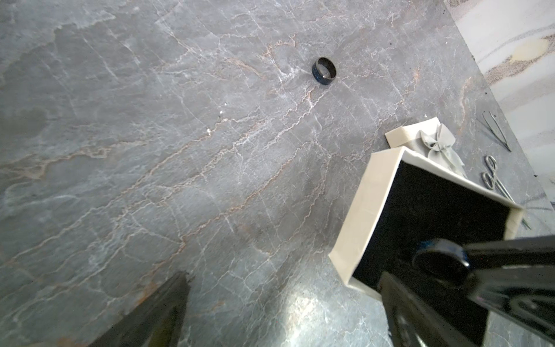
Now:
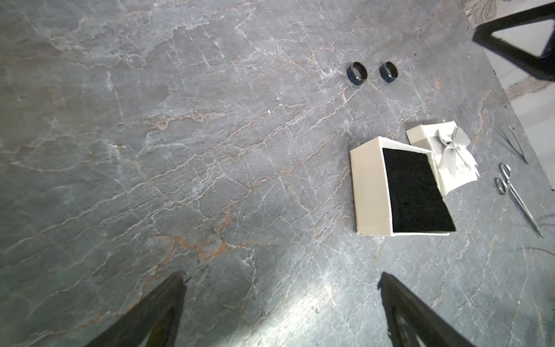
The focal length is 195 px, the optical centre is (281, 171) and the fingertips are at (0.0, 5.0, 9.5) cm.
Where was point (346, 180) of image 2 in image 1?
[317, 204]
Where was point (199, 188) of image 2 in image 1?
[101, 257]
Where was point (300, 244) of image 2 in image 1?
[257, 303]
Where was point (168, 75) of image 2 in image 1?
[45, 95]
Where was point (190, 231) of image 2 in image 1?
[85, 325]
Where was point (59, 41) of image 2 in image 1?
out of view
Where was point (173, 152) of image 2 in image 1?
[55, 210]
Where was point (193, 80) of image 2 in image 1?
[89, 100]
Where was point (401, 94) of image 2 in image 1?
[378, 91]
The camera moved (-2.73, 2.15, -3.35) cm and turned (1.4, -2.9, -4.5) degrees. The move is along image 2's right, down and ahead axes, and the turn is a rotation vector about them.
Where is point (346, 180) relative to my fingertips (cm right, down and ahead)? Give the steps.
Match in image 1: (317, 204)
Lens distortion: small
With the camera's turn undone = (317, 204) rotated by (-1.4, 2.9, 4.5) degrees = (325, 212)
Parallax in y = 212 - 180 = 32 px
Pixels from centre = 212 - 171 = 41 px
Depth = (focal length × move down - pixels from centre × move ahead) / parallax = (195 × 2.15 - 41 × (-3.35)) / 32 = (419.25 - (-137.35)) / 32 = 556.6 / 32 = 17.4 cm
Right of the camera = (x - centre x) × depth / focal length = (346 - 281) × 17.4 / 195 = 5.8 cm
Down from the camera = (y - centre y) × depth / focal length = (180 - 171) × 17.4 / 195 = 0.8 cm
Offset = (right, down, depth) - fingertips = (5.8, 0.8, 17.4) - (0.0, 5.0, 9.5) = (5.8, -4.2, 7.9) cm
Between the fingers? no
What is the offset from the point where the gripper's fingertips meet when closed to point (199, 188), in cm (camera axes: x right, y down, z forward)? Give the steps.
Match in image 1: (101, 257)
Lens distortion: small
With the camera's turn undone = (101, 257) rotated by (-1.4, 2.9, 4.5) degrees = (111, 245)
Parallax in x = 111 - 199 = -88 px
Pixels from centre = 111 - 281 = -170 px
Depth = (focal length × move right - pixels from centre × move ahead) / parallax = (195 × (-2.73) - (-170) × (-3.35)) / (-88) = (-532.35 - 569.5) / (-88) = -1101.85 / (-88) = 12.5 cm
Right of the camera = (x - centre x) × depth / focal length = (199 - 281) × 12.5 / 195 = -5.3 cm
Down from the camera = (y - centre y) × depth / focal length = (188 - 171) × 12.5 / 195 = 1.1 cm
Offset = (right, down, depth) - fingertips = (-5.3, 1.1, 12.5) - (0.0, 5.0, 9.5) = (-5.3, -3.9, 3.0) cm
Between the fingers? no
